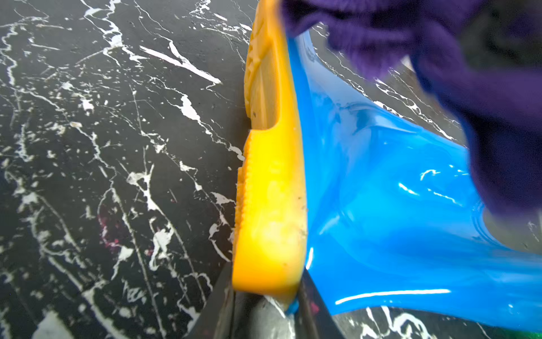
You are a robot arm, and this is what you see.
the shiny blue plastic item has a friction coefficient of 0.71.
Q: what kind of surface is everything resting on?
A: a black marble-look surface with white veins
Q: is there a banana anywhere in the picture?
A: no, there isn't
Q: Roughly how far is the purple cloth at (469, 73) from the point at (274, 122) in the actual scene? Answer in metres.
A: 0.069m
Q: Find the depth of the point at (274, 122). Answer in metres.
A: 0.086m
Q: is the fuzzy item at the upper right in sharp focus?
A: no, it's blurry
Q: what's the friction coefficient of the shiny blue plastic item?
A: its friction coefficient is 0.71.
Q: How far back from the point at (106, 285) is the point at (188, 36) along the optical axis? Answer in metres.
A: 0.113m
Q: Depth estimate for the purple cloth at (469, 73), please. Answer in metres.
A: 0.063m
